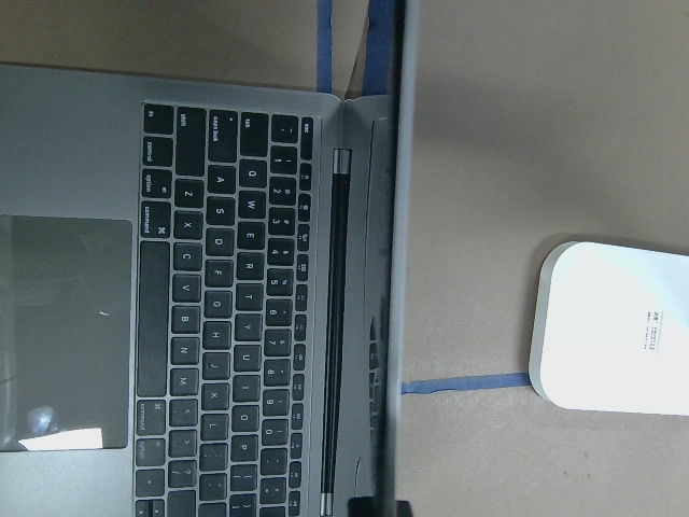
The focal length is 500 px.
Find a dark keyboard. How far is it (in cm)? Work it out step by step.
Location: (226, 250)
Edges: (139, 310), (310, 314)
Size in pixels = √((310 − 139)² + (314 − 310)²) = 171 px
Physical size ≈ 10.5 cm
Depth = focal length × physical size ÷ size in pixels = 500 × 10.5 ÷ 171 = 30.7 cm
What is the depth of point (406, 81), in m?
0.13
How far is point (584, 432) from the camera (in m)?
0.38
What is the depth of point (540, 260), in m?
0.37
